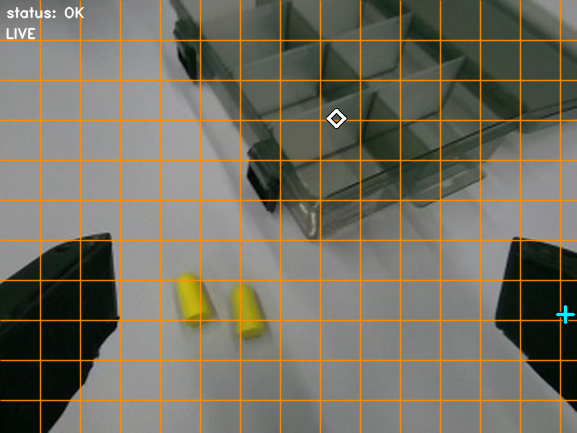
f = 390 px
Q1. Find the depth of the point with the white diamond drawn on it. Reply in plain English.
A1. Looks like 21.3 cm.

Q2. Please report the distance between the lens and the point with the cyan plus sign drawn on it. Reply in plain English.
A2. 7.5 cm from the camera.

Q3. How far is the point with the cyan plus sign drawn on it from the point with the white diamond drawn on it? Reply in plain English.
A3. Approximately 15.8 cm.

